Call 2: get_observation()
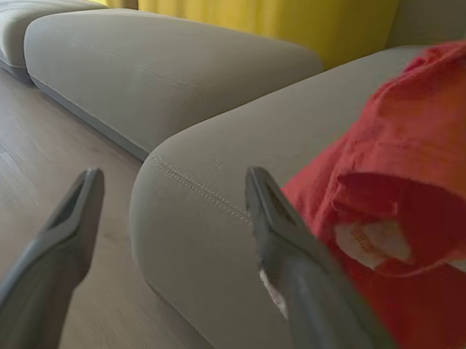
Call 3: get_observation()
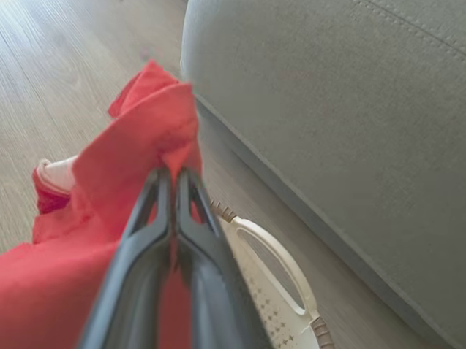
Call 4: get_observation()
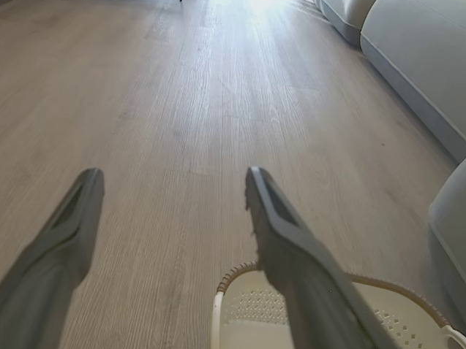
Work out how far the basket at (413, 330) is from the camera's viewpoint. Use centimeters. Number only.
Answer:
53.2
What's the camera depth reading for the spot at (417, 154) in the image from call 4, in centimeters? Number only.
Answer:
113.8
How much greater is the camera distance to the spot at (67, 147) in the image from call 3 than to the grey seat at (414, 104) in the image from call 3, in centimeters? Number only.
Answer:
25.6
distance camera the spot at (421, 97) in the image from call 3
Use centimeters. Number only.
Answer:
31.2
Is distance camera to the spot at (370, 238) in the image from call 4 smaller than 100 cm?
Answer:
yep
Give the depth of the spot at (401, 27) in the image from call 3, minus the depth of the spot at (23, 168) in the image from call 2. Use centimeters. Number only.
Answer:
-75.6
